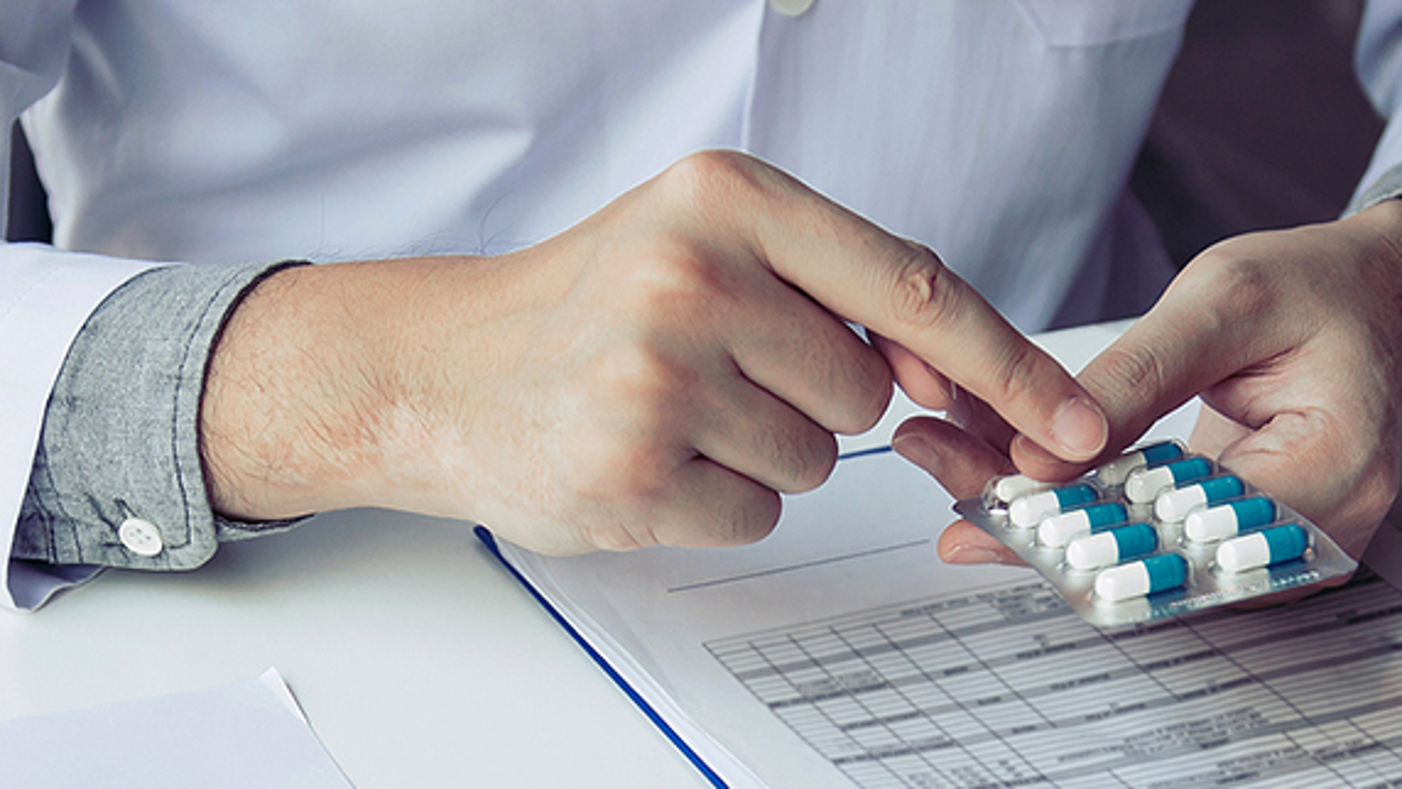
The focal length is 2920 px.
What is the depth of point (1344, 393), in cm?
77.2
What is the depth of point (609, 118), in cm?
97.1
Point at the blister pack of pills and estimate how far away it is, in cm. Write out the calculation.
Pixel: (1155, 537)
Edges: (954, 508), (1351, 559)
Apparent span = sqrt((1351 - 954)^2 + (559 - 508)^2) = 400 px
Physical span: about 9.4 cm
Depth = focal length * physical span / apparent span = 2920 * 9.4 / 400 = 68.6 cm
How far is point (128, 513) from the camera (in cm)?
73.4
